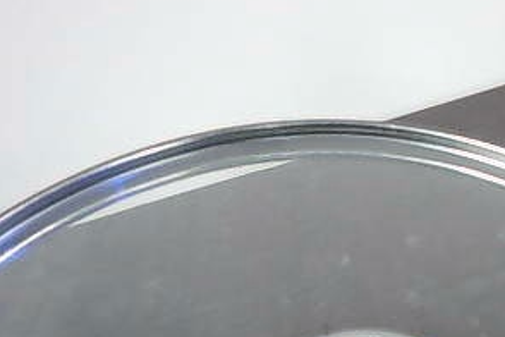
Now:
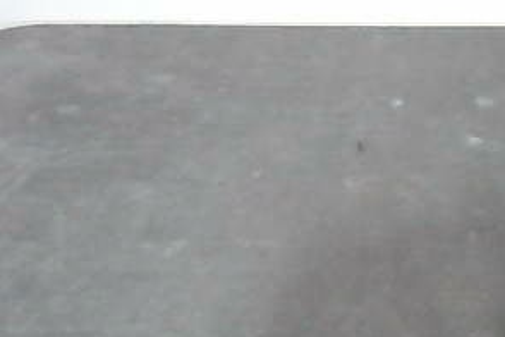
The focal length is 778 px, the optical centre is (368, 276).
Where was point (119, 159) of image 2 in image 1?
out of view
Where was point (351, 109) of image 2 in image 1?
[320, 291]
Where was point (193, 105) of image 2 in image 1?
[197, 322]
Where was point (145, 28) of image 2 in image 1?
[130, 223]
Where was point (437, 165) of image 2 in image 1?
out of view
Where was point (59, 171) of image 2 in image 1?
out of view
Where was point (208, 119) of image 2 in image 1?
out of view
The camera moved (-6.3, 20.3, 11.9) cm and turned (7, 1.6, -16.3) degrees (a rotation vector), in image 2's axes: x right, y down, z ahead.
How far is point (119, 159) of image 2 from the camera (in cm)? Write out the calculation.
Match in image 1: out of view, so can't triangulate
Depth by eye ≈ 49.4 cm
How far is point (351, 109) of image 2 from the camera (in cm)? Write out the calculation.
Match in image 1: (320, 291)
Lens distortion: small
Corrected for the turn = (320, 291) rotated by (-7, -1.6, 16.3) degrees = (282, 368)
Disparity in y = 368 − 109 = 259 px
Pixels from centre = 368 − 276 = 92 px
Depth = (focal length × move down − pixels from centre × move ahead) / disparity = (778 × 20.3 − 92 × 11.9) / 259 = (15793.4 − 1094.8) / 259 = 14698.6 / 259 = 56.8 cm
